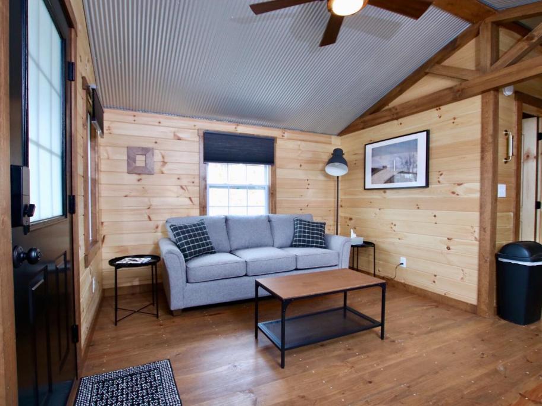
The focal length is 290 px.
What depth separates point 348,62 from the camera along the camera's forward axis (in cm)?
316

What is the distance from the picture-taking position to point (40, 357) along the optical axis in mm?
1130

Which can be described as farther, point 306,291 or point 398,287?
point 398,287

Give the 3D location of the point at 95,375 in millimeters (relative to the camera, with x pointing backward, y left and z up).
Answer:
(-1847, 1136, -1116)

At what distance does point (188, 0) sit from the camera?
222 centimetres

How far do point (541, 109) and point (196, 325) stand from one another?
4.25m

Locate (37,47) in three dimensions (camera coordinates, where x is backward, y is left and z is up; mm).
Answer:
(-1215, 998, 662)

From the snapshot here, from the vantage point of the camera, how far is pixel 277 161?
4307 millimetres

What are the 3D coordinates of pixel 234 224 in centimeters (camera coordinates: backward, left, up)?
(-368, 47, -28)

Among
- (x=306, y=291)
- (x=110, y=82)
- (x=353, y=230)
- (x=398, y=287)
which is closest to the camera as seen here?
(x=306, y=291)

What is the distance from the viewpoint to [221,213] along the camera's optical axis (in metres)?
4.02

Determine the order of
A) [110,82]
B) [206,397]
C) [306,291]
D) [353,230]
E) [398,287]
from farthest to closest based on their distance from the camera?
[353,230], [398,287], [110,82], [306,291], [206,397]

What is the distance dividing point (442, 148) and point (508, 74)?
853mm

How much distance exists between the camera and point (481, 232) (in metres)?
2.85

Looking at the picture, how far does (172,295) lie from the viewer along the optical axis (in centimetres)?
272

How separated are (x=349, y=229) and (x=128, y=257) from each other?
3.16 meters

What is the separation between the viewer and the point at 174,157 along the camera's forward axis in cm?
367

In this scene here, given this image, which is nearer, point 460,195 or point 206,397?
point 206,397

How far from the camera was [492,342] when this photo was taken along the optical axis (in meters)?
2.33

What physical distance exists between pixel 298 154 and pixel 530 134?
280cm

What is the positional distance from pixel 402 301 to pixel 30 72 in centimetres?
358

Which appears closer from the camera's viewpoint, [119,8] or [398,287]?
[119,8]

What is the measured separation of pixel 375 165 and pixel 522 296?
2.12 m
